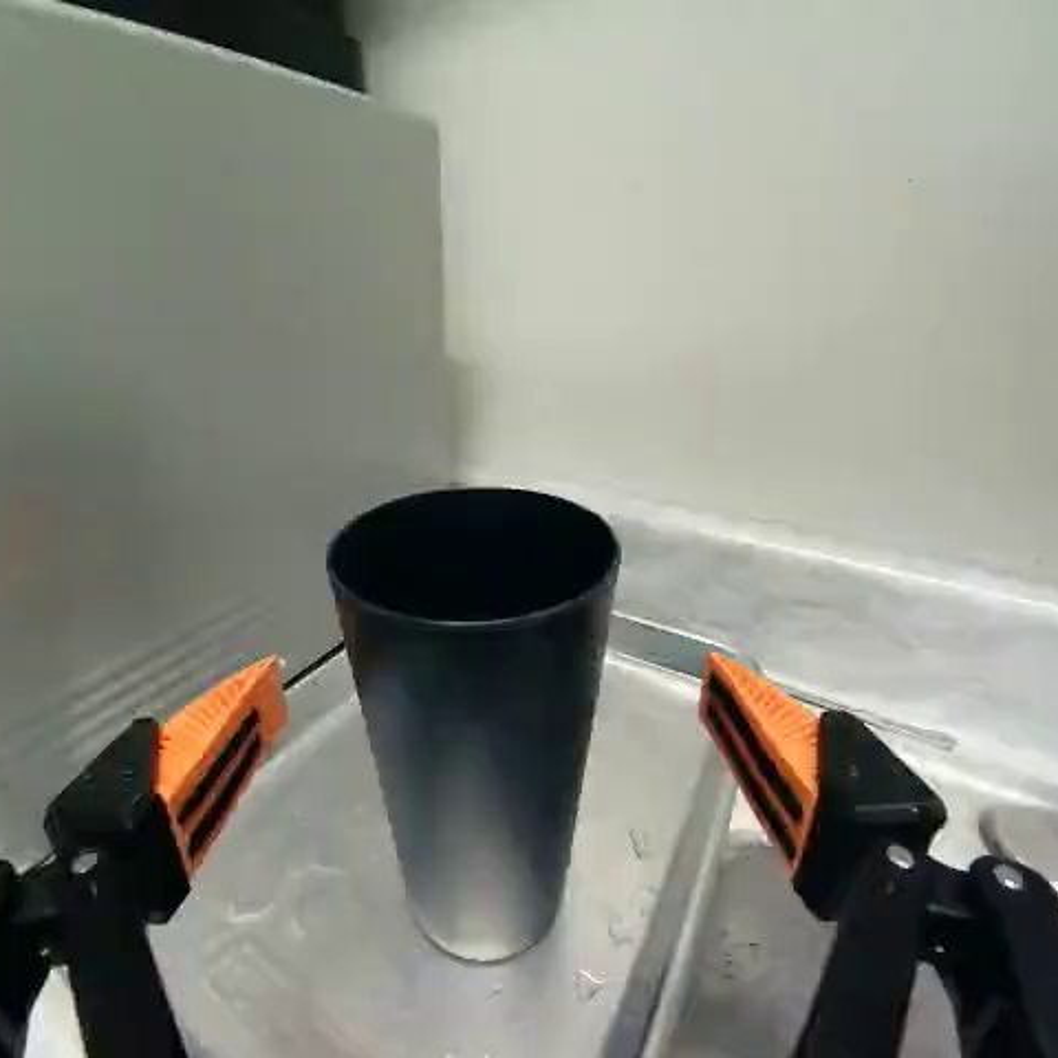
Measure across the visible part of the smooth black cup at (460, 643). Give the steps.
Real size ≈ 17.4 cm
Endpoints: (418, 926), (483, 490)
Apparent size = √((483 - 418)² + (926 - 490)²) = 441 px
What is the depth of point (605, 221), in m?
0.336
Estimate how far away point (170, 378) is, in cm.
20.7
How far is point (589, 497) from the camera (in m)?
0.404
